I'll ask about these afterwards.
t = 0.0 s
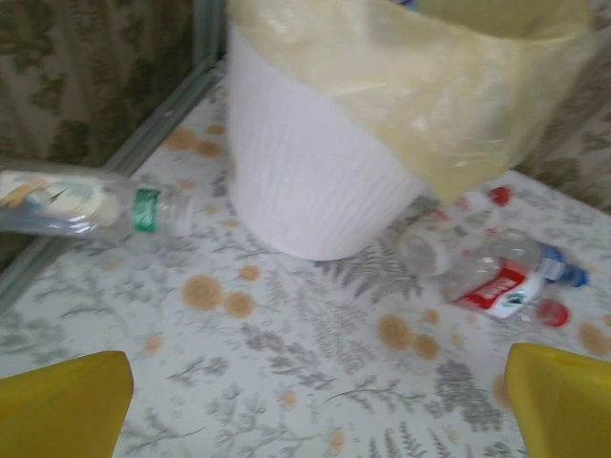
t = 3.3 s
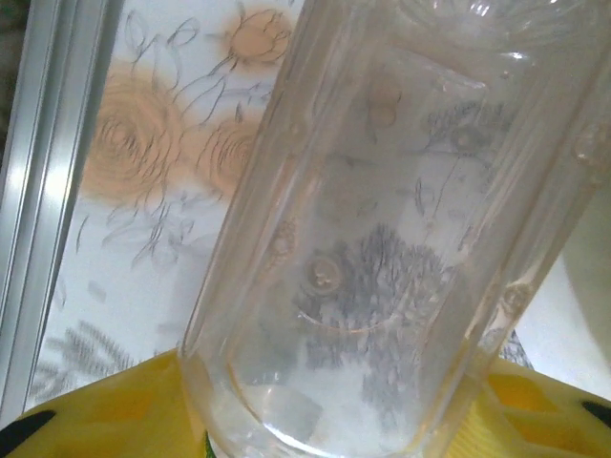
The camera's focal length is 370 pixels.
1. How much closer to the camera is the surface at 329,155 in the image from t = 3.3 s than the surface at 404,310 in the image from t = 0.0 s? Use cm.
31.7
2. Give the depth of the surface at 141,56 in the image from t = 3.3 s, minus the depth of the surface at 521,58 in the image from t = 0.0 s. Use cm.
-8.0
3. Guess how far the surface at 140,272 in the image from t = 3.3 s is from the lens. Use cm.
12.9
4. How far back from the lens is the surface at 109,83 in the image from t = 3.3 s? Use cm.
12.3
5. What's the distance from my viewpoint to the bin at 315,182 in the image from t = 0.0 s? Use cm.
31.2
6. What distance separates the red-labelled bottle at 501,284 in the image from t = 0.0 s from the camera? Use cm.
41.9
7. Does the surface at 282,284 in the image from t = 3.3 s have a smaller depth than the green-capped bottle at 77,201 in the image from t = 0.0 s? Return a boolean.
True
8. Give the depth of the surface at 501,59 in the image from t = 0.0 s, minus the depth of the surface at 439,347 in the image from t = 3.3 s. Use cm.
6.8
